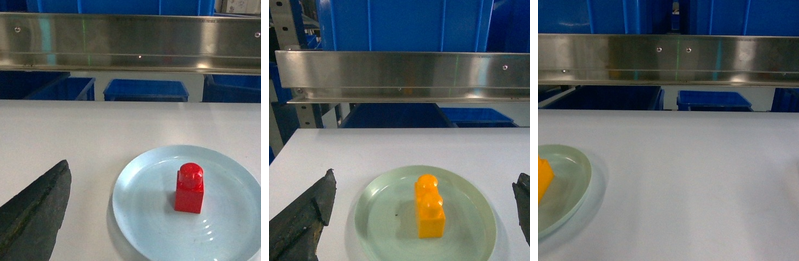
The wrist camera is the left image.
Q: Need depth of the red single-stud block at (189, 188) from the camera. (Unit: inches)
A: About 11.4 in.
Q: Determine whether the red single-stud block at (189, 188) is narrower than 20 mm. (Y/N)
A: N.
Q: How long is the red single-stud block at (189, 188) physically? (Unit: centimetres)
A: About 6.1 cm.
